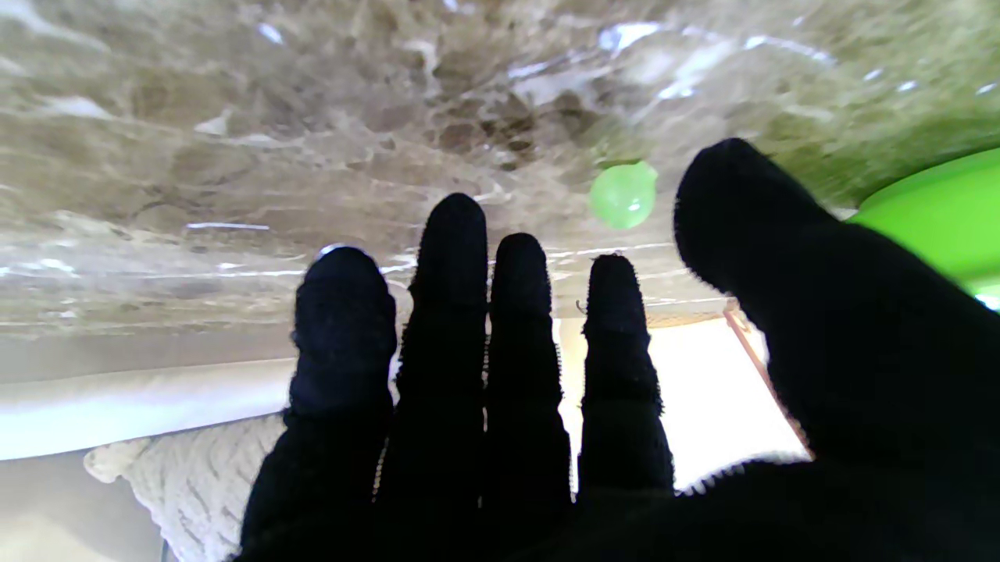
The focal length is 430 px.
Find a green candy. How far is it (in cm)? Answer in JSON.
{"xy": [623, 190], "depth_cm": 13.4}
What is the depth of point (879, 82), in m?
0.11
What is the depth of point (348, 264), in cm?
8.4
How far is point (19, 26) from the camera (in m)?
0.07
